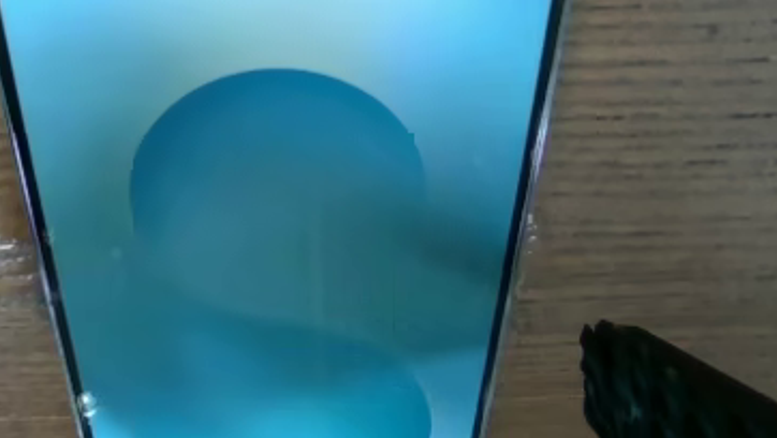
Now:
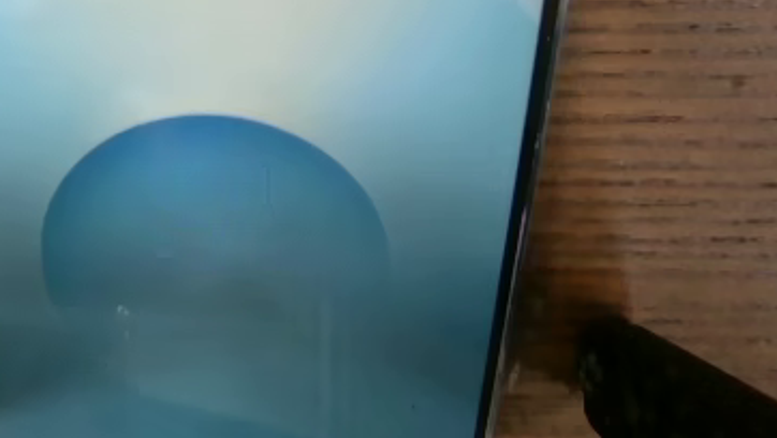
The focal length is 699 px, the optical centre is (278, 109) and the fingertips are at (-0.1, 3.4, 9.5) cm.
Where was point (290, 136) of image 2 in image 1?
[346, 84]
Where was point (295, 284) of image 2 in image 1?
[344, 208]
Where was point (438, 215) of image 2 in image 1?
[466, 147]
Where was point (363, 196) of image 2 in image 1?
[405, 132]
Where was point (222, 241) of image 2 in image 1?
[286, 176]
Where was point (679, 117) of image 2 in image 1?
[663, 60]
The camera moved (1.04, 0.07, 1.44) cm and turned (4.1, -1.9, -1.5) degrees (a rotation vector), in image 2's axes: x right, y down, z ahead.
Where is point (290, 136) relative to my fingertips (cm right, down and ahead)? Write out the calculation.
Same point in image 1: (346, 84)
Lens distortion: small
With the camera's turn undone = (346, 84) rotated by (-4.1, 1.9, 1.5) degrees = (369, 136)
Disparity in x = 369 − 290 = 79 px
Pixels from centre = 369 − 278 = 91 px
Depth = (focal length × move right − pixels from centre × move ahead) / disparity = (699 × 1.04 − 91 × 1.44) / 79 = (726.96 − 131.04) / 79 = 595.92 / 79 = 7.5 cm
Right of the camera = (x − centre x) × depth / focal length = (290 − 278) × 7.5 / 699 = 0.1 cm
Down from the camera = (y − centre y) × depth / focal length = (136 − 109) × 7.5 / 699 = 0.3 cm
Offset = (right, down, depth) − fingertips = (0.1, 0.3, 7.5) − (-0.1, 3.4, 9.5) = (0.2, -3.1, -2.0) cm
Is that point where the fingertips would close? no
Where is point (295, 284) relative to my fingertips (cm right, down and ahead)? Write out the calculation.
Same point in image 1: (344, 208)
Lens distortion: small
With the camera's turn undone = (344, 208) rotated by (-4.1, 1.9, 1.5) degrees = (365, 262)
Disparity in x = 365 − 295 = 70 px
Pixels from centre = 365 − 278 = 87 px
Depth = (focal length × move right − pixels from centre × move ahead) / disparity = (699 × 1.04 − 87 × 1.44) / 70 = (726.96 − 125.28) / 70 = 601.68 / 70 = 8.6 cm
Right of the camera = (x − centre x) × depth / focal length = (295 − 278) × 8.6 / 699 = 0.2 cm
Down from the camera = (y − centre y) × depth / focal length = (284 − 109) × 8.6 / 699 = 2.2 cm
Offset = (right, down, depth) − fingertips = (0.2, 2.2, 8.6) − (-0.1, 3.4, 9.5) = (0.3, -1.2, -0.9) cm
Is that point where the fingertips would close? maybe
